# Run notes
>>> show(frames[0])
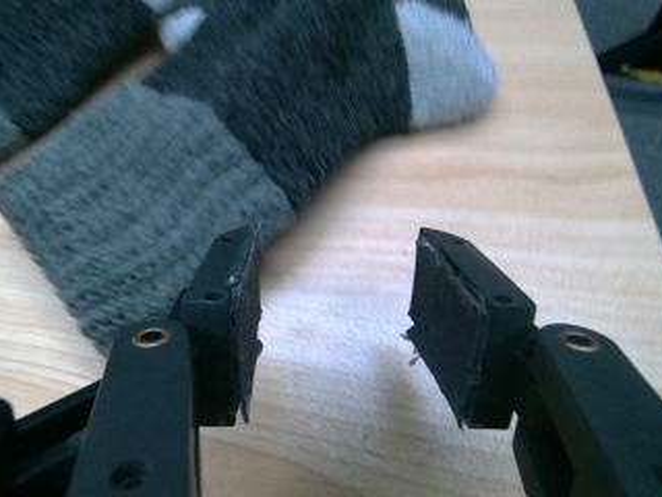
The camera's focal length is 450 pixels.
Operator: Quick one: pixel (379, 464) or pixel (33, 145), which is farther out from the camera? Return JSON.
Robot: {"value": "pixel (33, 145)"}
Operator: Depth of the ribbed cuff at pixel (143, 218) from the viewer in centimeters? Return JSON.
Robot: {"value_cm": 13}
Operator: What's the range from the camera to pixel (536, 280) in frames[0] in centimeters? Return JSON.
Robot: {"value_cm": 14}
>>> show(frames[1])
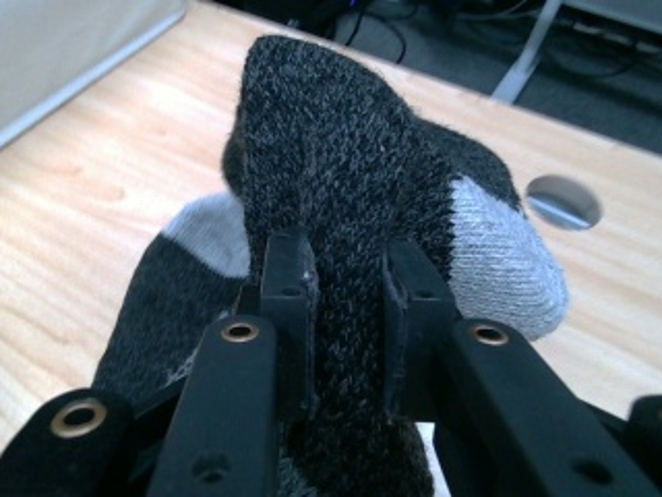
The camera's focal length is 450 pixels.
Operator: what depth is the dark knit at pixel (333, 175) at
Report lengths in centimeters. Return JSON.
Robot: {"value_cm": 10}
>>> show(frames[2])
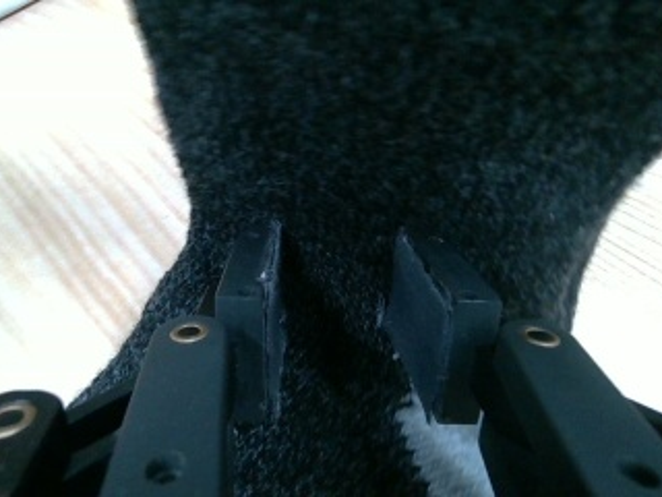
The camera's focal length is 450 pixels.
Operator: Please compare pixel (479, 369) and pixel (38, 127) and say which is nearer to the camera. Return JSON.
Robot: {"value": "pixel (479, 369)"}
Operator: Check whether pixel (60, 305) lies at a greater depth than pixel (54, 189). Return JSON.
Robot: {"value": false}
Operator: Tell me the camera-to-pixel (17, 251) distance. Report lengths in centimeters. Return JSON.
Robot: {"value_cm": 14}
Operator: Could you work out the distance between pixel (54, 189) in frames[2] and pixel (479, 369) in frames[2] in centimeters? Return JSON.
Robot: {"value_cm": 15}
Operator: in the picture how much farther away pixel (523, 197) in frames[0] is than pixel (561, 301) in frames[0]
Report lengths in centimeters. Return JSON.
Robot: {"value_cm": 2}
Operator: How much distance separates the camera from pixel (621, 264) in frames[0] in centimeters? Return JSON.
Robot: {"value_cm": 15}
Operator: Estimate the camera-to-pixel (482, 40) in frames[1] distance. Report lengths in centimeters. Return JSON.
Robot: {"value_cm": 160}
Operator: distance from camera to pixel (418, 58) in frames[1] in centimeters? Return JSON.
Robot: {"value_cm": 151}
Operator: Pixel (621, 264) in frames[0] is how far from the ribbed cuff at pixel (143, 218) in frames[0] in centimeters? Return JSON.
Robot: {"value_cm": 15}
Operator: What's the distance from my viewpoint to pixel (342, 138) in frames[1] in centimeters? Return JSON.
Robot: {"value_cm": 10}
